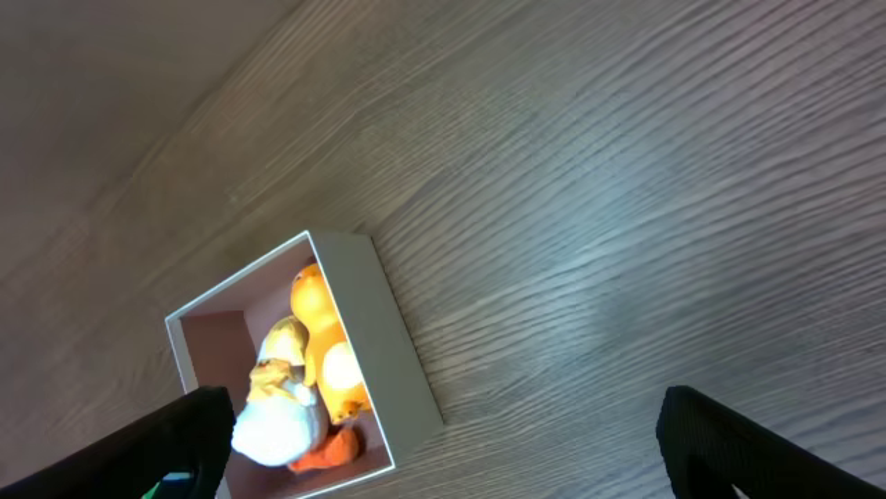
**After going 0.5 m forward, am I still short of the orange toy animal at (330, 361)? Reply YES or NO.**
NO

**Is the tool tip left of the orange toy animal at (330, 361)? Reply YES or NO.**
NO

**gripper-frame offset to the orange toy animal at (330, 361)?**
left: 0.091 m, down: 0.168 m, forward: 0.226 m

